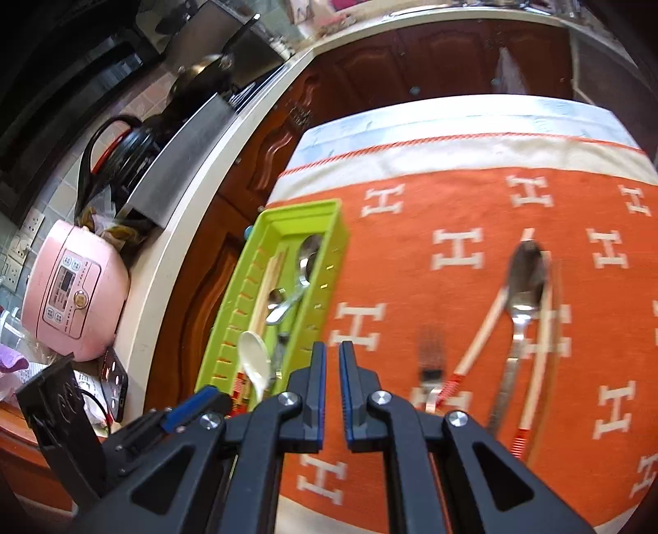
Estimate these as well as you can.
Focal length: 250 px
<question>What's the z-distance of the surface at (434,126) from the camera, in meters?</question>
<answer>Roughly 0.297 meters.</answer>
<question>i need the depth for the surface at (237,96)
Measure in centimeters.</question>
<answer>Its depth is about 63.2 centimeters.</answer>
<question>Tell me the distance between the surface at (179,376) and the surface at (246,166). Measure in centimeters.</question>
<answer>Looks like 43.5 centimeters.</answer>
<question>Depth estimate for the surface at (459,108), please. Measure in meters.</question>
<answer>Close to 0.291 meters.</answer>
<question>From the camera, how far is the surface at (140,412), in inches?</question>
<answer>Roughly 9.9 inches.</answer>
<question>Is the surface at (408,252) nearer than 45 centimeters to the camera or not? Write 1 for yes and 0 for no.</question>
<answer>1</answer>
